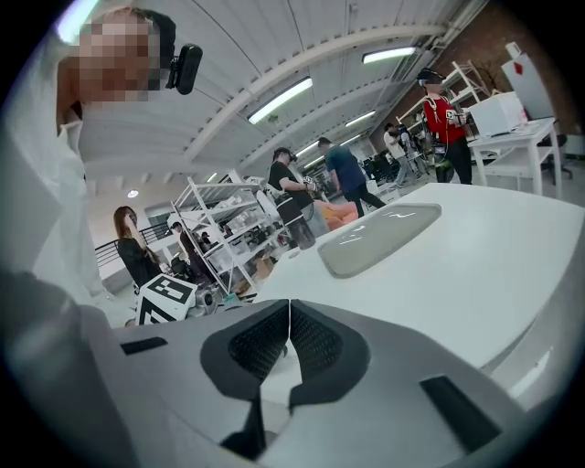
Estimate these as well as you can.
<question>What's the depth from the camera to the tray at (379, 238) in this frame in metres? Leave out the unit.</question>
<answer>0.35</answer>
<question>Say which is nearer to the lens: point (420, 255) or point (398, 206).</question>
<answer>point (420, 255)</answer>
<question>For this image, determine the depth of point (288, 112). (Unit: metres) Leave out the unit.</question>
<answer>2.65</answer>
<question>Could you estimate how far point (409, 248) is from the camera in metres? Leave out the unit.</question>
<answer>0.25</answer>
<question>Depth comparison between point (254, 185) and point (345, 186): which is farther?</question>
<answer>point (254, 185)</answer>
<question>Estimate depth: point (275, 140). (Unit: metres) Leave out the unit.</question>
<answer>3.45</answer>
